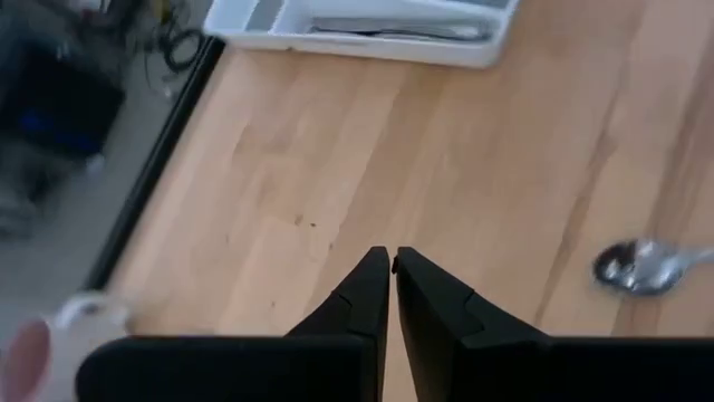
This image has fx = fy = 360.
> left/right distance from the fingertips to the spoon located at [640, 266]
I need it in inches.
right by 7.0
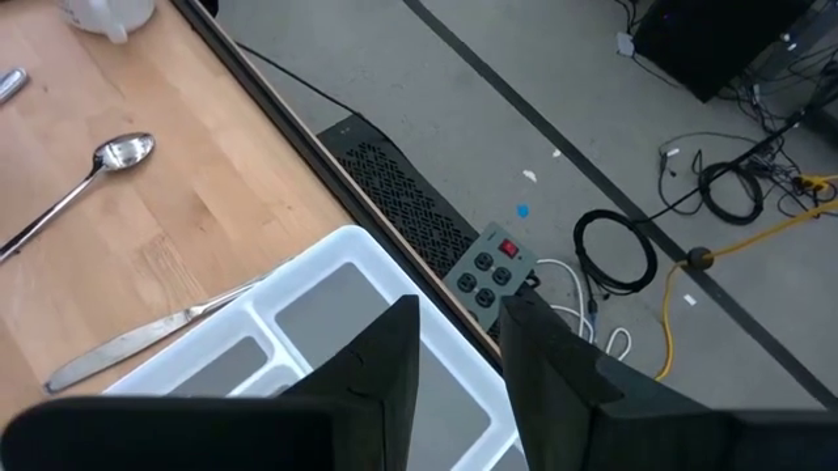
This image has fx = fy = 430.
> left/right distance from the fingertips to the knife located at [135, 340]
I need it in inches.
left by 10.2
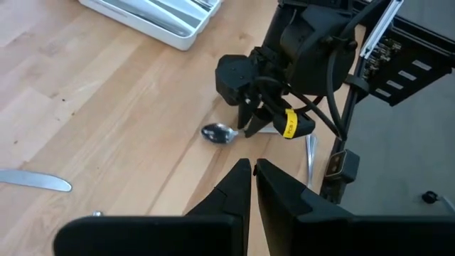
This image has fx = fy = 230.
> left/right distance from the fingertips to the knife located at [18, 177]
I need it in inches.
left by 12.2
